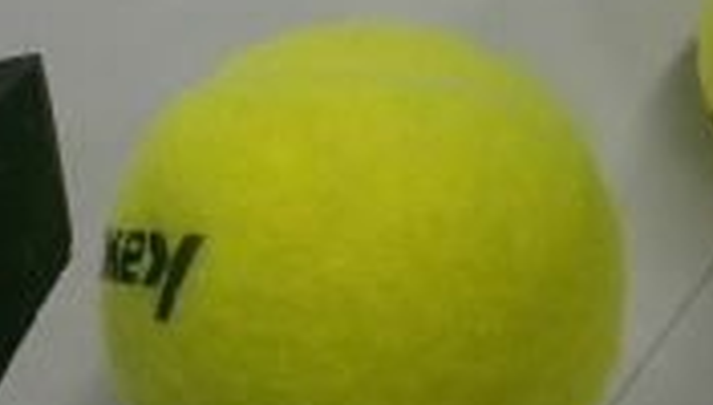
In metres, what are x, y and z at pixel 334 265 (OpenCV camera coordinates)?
(-0.002, 0.006, 0.085)

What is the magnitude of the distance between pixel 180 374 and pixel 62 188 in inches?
0.98

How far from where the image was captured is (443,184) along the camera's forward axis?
0.288 feet

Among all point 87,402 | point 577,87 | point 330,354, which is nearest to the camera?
point 330,354

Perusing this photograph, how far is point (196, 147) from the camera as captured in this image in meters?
0.094

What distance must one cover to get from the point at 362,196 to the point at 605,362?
3.8 cm

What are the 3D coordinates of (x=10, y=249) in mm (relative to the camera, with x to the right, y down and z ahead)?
(-34, 4, 87)

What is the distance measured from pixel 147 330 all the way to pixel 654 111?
0.356 feet

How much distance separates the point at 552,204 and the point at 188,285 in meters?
0.039

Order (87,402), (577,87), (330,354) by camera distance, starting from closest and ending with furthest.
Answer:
(330,354) < (87,402) < (577,87)

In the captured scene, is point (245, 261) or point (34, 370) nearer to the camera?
point (245, 261)

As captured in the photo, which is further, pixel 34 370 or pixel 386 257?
pixel 34 370

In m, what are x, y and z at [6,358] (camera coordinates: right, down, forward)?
(-0.034, 0.015, 0.087)

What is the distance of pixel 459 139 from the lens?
9.0 cm

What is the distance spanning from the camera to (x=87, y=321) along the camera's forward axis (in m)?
0.143

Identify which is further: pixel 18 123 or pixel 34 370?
pixel 34 370

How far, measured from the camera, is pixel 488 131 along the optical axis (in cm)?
9.2

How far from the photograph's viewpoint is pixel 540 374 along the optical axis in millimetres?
91

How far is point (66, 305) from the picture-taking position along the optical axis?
0.143m

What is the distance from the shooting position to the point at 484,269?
0.087m

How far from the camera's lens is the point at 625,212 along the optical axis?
156 millimetres

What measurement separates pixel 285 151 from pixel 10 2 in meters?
0.093
